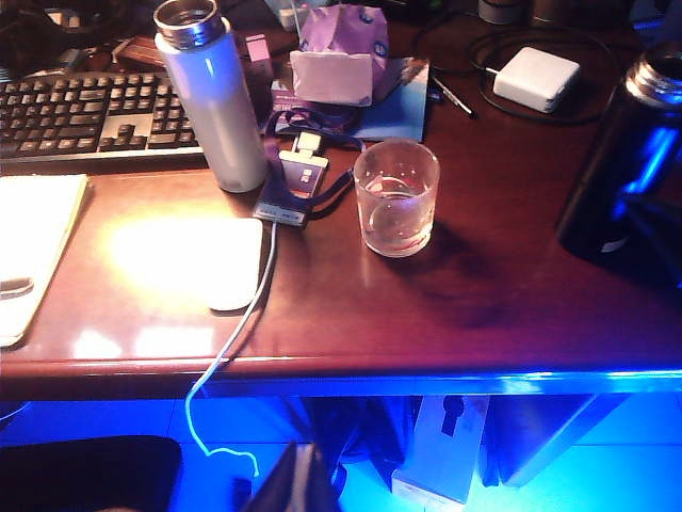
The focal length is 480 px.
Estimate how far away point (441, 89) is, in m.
0.634
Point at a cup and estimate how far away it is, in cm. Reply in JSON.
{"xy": [396, 173], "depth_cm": 48.8}
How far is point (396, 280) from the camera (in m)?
0.481
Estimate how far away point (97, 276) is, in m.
0.510
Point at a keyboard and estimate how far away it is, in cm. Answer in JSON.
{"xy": [86, 116], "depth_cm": 61.6}
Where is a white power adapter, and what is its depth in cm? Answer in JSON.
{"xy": [536, 79], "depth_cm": 59.8}
